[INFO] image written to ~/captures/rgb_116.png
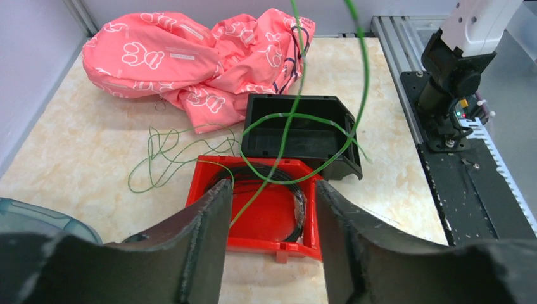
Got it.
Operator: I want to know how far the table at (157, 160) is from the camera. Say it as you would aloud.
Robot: eighteen inches
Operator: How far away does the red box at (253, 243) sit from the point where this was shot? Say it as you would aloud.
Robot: twelve inches
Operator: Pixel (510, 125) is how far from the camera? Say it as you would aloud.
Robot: twenty inches
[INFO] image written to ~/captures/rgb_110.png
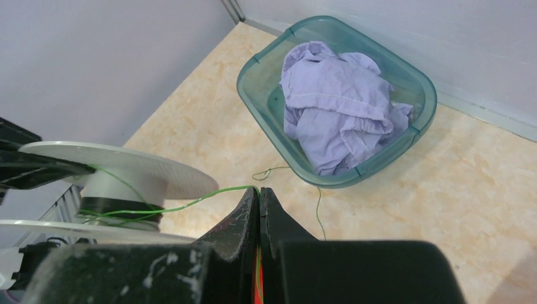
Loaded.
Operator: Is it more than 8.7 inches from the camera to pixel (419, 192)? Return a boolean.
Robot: true
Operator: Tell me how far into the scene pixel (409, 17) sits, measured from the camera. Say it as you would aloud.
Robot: seventeen inches
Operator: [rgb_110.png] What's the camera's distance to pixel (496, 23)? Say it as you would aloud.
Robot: fourteen inches
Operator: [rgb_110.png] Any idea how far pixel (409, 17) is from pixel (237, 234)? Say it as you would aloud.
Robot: nineteen inches
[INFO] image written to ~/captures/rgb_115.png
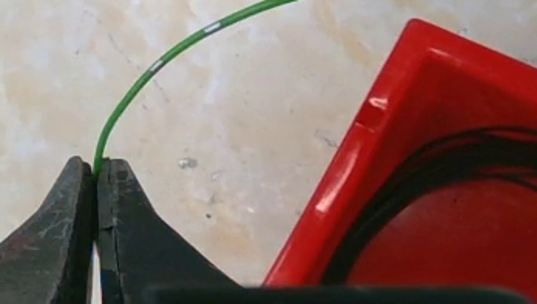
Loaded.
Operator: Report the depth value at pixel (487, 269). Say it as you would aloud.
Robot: eleven inches
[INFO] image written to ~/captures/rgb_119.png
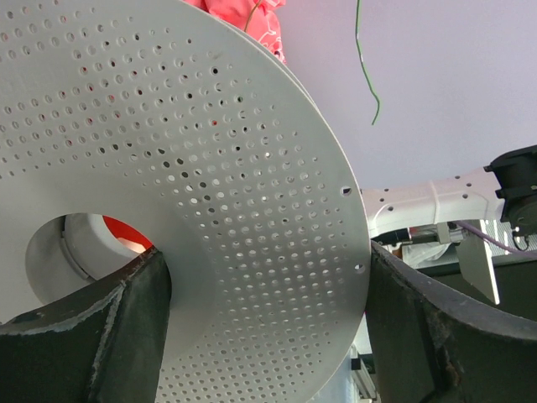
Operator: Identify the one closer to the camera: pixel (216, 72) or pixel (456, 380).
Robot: pixel (456, 380)
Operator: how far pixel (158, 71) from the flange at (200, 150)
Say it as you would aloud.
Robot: one inch
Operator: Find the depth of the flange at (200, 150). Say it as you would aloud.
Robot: four inches
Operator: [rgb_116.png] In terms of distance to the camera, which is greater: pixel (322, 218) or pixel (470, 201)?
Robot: pixel (470, 201)
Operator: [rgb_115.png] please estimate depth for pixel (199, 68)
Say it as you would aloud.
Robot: thirteen inches
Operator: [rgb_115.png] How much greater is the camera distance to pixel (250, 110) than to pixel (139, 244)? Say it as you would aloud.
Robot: nine inches
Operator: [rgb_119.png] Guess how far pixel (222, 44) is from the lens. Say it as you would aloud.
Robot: four inches
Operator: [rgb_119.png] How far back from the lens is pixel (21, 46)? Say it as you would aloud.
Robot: four inches
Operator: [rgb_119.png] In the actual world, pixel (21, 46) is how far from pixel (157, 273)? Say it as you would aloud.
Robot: three inches
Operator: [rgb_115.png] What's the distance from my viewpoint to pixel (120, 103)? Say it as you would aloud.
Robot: thirteen inches
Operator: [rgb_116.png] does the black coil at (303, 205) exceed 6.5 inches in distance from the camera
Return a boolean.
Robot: true
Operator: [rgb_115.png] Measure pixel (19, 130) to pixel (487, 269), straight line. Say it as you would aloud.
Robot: nine inches
